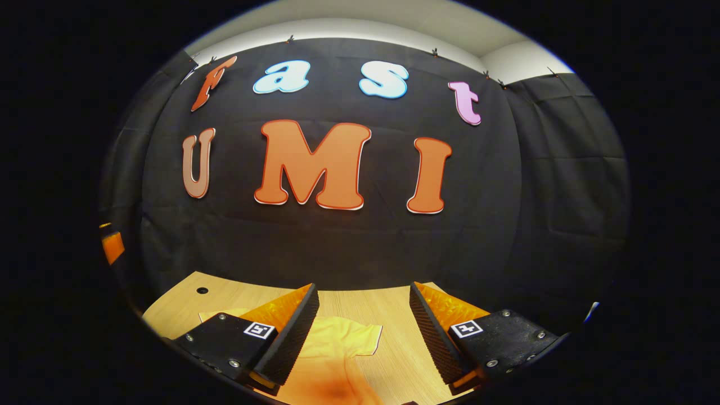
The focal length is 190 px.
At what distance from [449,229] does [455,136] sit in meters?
0.405

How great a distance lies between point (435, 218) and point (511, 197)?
1.606ft

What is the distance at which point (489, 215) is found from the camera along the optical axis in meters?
0.662

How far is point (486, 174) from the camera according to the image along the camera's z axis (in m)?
0.620

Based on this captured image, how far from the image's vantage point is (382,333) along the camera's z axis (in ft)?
1.218

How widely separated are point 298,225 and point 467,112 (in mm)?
836

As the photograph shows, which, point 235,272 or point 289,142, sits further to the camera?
point 235,272

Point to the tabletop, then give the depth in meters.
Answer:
(388, 315), 0.457 meters

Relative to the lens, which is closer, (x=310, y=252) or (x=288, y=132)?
(x=288, y=132)

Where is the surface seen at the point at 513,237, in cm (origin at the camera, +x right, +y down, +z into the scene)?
(84.6, 18.8, 72.3)

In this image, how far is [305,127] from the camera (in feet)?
1.538

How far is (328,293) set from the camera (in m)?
0.587

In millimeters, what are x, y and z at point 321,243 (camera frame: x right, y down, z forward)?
(-128, 135, 567)

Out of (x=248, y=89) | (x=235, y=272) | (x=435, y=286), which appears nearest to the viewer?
(x=248, y=89)

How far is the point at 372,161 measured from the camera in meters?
0.525

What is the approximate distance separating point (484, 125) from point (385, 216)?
65.9cm

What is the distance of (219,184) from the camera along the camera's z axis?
1.505 feet

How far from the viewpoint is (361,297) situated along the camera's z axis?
56.8 centimetres
